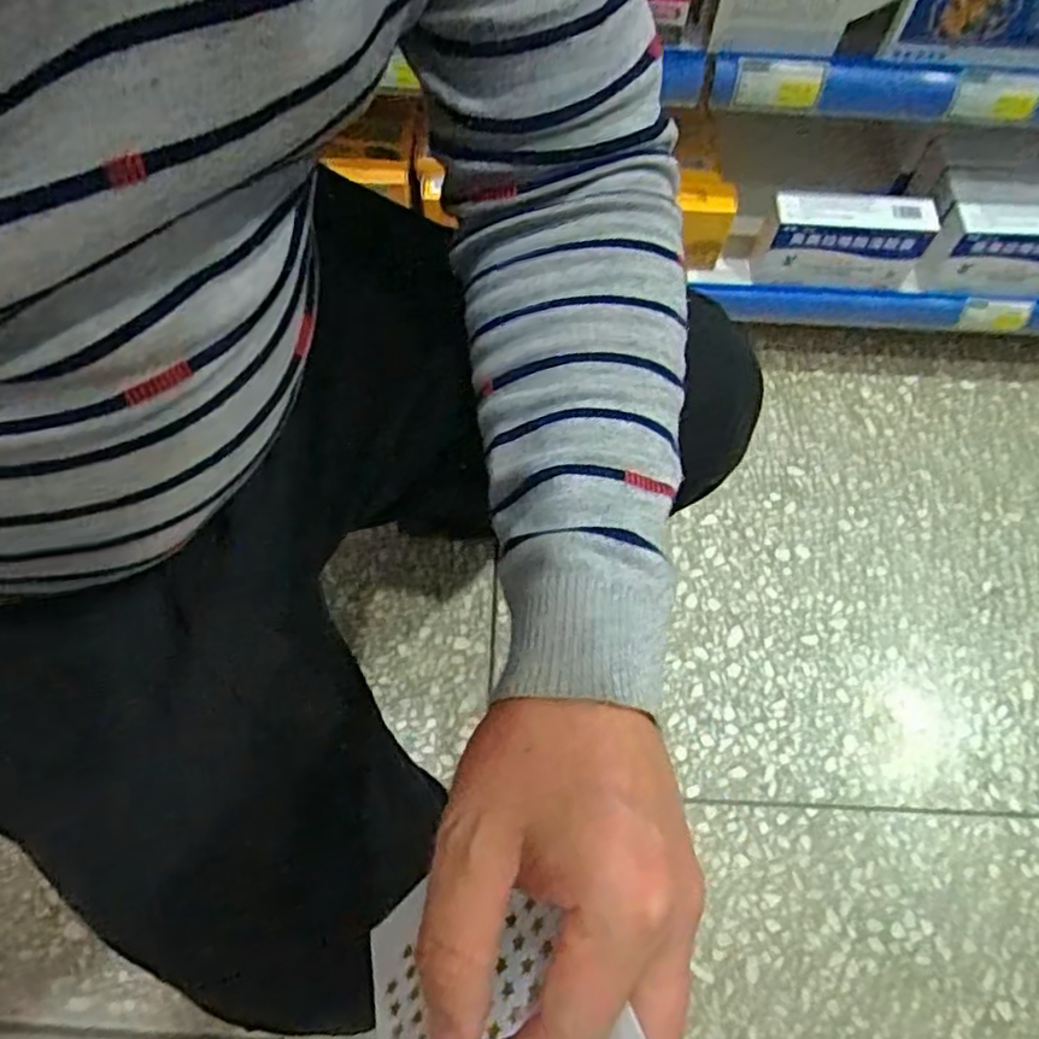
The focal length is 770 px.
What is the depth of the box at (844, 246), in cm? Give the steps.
Edges: (760, 237), (929, 246)
Real span ≈ 16.7 cm
Span in the image = sqrt((929 - 760)^2 + (246 - 237)^2) = 169 px
Depth = focal length * real span / span in the image = 770 * 16.7 / 169 = 76.1 cm
